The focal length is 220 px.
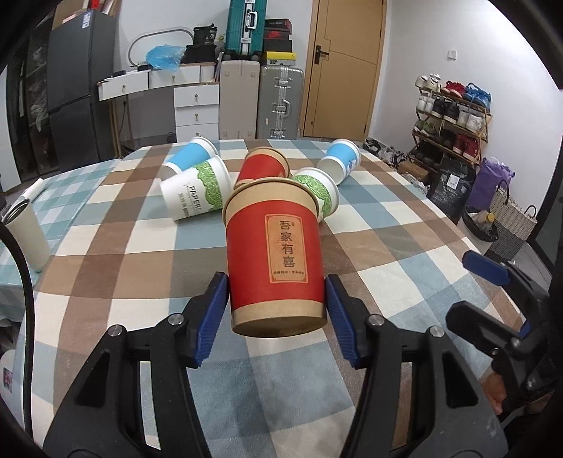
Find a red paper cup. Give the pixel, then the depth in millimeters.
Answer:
(274, 254), 109 millimeters

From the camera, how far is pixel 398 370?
0.05 metres

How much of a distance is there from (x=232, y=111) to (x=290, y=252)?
1.70 m

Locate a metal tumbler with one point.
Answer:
(26, 234)

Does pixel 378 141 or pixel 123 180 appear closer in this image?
pixel 123 180

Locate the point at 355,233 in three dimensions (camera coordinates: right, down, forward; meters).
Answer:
(0.108, 0.014, 0.280)

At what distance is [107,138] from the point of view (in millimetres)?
1379

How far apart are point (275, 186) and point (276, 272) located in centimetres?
5.5

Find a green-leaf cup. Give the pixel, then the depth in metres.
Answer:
(195,194), 0.245 metres

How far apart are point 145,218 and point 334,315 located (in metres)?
0.28

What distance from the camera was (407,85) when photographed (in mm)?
1775

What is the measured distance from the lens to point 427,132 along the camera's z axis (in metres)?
1.46

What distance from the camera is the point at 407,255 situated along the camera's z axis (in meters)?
0.25

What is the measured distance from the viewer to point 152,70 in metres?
1.09

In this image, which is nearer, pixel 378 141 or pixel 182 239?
pixel 182 239

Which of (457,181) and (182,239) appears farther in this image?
(457,181)

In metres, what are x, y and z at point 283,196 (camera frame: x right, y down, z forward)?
(0.005, -0.016, 0.130)

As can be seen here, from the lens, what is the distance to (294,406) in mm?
114

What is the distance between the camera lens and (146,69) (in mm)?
1083

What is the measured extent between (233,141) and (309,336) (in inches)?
20.35

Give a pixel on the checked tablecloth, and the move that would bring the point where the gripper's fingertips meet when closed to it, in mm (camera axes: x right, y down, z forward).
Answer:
(387,254), offset (143, 5, 120)
